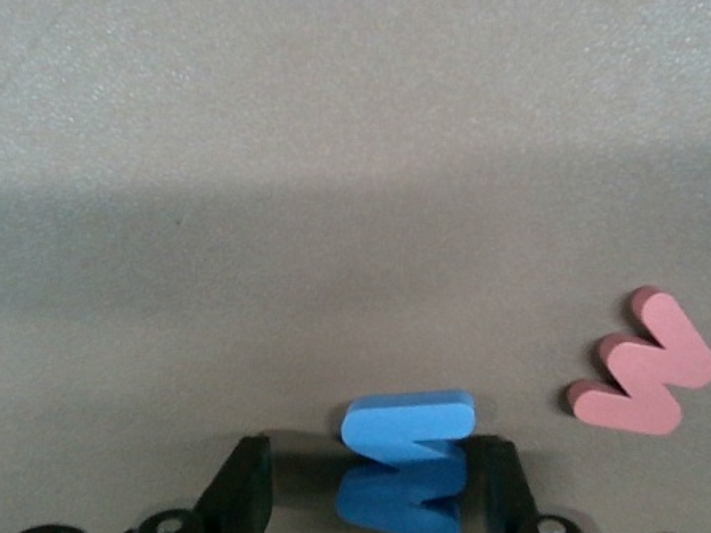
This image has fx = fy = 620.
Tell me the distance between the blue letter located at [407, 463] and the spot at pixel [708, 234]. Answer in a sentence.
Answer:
The distance of the blue letter located at [407, 463] from the spot at pixel [708, 234] is about 9.0 cm.
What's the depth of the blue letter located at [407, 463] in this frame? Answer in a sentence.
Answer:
In this image, the depth of the blue letter located at [407, 463] is roughly 15.0 cm.
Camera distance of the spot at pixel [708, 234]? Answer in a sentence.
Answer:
The spot at pixel [708, 234] sits 13.8 cm from the camera.
